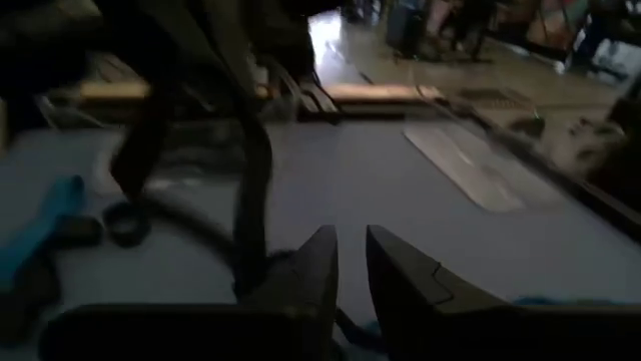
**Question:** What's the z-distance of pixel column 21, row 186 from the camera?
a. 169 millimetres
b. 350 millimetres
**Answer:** b

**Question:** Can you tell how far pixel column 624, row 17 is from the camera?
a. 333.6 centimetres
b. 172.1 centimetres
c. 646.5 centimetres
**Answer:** a

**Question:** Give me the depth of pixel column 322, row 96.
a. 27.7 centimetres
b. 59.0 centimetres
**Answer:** b

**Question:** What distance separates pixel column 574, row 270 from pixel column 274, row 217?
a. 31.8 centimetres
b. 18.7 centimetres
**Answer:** a

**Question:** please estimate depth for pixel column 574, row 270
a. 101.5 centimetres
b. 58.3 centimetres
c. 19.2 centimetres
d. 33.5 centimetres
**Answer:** d

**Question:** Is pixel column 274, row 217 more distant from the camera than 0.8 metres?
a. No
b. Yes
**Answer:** a

